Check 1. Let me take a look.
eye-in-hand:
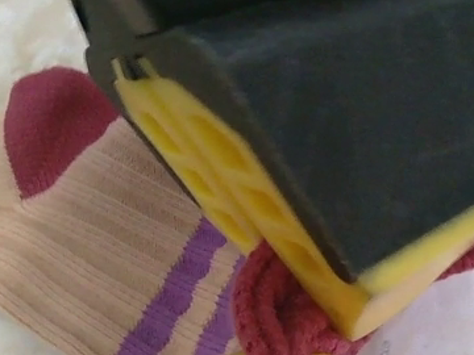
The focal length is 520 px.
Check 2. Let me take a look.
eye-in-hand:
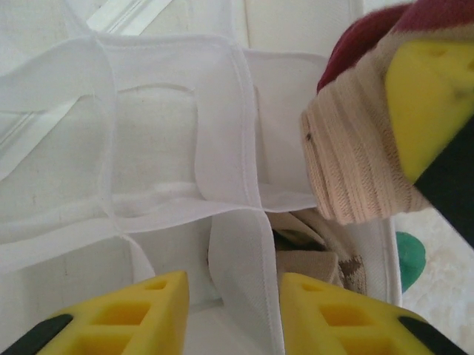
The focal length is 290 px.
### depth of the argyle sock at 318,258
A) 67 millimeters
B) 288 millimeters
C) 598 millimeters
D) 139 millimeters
D

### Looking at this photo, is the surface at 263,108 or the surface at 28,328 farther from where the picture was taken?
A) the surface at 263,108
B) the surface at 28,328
A

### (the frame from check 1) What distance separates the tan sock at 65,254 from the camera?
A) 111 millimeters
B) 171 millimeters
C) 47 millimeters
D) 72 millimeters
B

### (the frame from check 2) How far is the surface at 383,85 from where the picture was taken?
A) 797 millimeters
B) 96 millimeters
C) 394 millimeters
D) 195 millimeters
B

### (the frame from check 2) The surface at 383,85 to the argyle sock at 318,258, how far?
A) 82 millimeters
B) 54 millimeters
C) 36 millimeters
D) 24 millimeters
A

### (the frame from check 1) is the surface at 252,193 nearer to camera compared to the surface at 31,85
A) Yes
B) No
A

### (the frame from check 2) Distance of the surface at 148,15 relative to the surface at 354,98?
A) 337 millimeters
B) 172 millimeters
B

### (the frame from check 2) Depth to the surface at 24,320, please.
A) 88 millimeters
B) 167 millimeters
B

